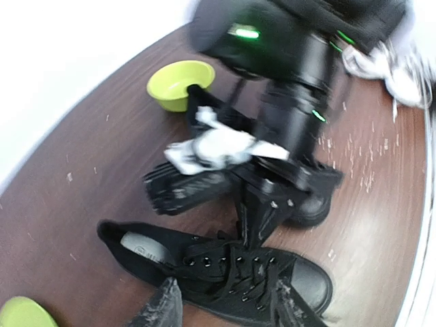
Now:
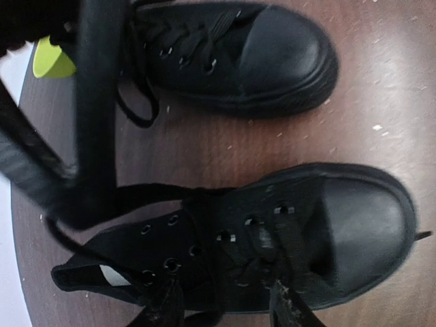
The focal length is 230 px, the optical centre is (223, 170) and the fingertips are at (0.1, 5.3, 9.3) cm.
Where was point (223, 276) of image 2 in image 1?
[229, 280]
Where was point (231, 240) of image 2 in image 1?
[243, 263]
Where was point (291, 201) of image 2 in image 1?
[279, 259]
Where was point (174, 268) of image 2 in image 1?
[207, 264]
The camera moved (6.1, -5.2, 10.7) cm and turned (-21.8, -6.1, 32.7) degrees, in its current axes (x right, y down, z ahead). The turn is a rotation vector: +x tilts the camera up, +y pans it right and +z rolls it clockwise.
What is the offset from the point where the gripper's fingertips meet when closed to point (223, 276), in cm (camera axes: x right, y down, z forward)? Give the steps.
In image 1: (229, 280)
Lens distortion: large, but it has little effect on this depth
Corrected for the turn = (229, 280) rotated by (21.8, 6.1, -32.7) degrees = (282, 165)
Shift in y = 165 - 276 = -111 px
Pixels from centre = 165 - 170 = -5 px
Depth = (focal length * move down - pixels from centre * move ahead) / shift = (230 * (-5.2) - (-5) * 10.7) / (-111) = (-1196 - (-53.5)) / (-111) = -1142.5 / (-111) = 10.3 cm
Right of the camera: about 0.0 cm
Down from the camera: about 5.2 cm
From the fingertips = (right, down, depth) - fingertips = (0.0, 5.2, 10.3) - (0.1, 5.3, 9.3) = (-0.1, -0.1, 1.0) cm
Between the fingers? maybe
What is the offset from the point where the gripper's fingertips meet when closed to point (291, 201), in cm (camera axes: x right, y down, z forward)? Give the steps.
In image 1: (279, 259)
Lens distortion: too large to triangulate
Estimated depth: about 10.4 cm
Right of the camera = (x - centre x) * depth / focal length = (291 - 223) * 10.4 / 230 = 3.1 cm
Down from the camera = (y - centre y) * depth / focal length = (201 - 170) * 10.4 / 230 = 1.4 cm
From the fingertips = (right, down, depth) - fingertips = (3.1, 1.4, 10.4) - (0.1, 5.3, 9.3) = (3.0, -3.9, 1.1) cm
Between the fingers? no
